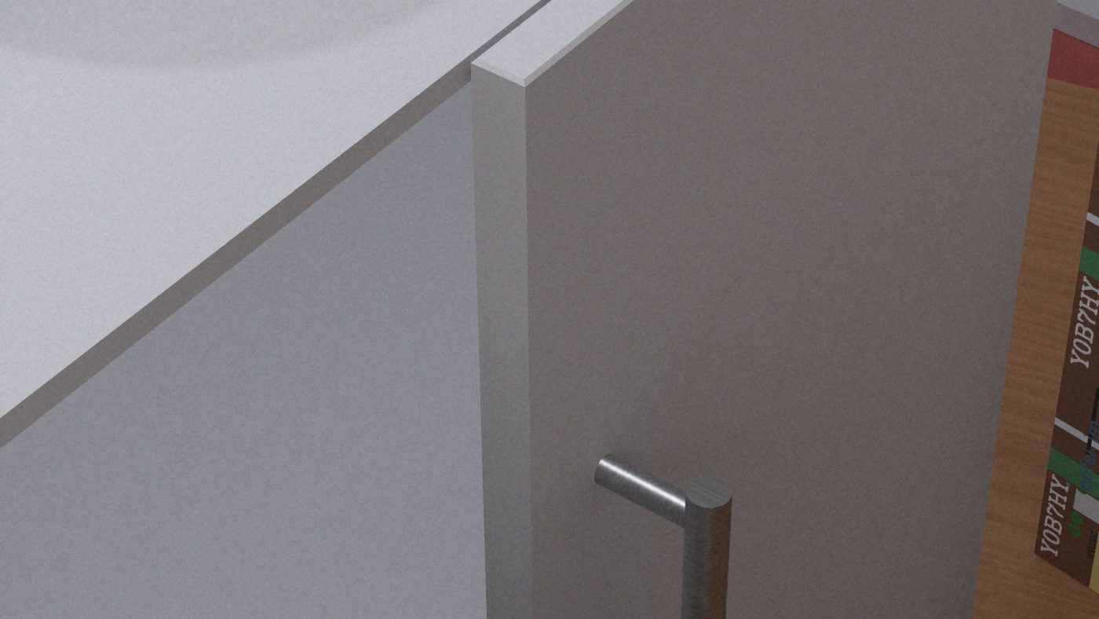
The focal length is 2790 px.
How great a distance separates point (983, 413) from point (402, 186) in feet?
0.656

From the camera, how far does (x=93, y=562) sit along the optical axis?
0.722 m

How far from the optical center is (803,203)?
70.3 cm

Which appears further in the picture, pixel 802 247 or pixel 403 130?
pixel 802 247

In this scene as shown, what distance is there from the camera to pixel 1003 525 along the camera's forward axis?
1.000 metres

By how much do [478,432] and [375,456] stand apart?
0.029 metres

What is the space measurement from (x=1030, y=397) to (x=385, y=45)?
53.0cm

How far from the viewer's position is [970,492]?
2.973ft

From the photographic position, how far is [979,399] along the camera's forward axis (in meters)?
0.876

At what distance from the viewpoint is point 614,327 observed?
643 millimetres

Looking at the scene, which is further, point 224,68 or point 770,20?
point 770,20

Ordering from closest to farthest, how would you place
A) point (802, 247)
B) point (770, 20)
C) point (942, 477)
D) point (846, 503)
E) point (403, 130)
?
1. point (403, 130)
2. point (770, 20)
3. point (802, 247)
4. point (846, 503)
5. point (942, 477)

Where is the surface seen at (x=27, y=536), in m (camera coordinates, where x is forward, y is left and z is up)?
(0.729, 0.136, -0.059)

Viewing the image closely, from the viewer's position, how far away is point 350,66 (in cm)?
57.0

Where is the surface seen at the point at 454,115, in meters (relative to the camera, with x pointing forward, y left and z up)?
(0.865, 0.030, 0.060)

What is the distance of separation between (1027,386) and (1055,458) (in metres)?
0.102

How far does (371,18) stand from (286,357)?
0.708ft

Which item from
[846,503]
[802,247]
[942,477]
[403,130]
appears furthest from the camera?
[942,477]

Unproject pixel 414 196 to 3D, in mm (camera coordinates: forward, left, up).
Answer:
(835, 40, 34)

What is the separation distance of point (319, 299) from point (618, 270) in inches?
7.32

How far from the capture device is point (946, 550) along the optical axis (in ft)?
2.984

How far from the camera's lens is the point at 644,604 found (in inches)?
28.43
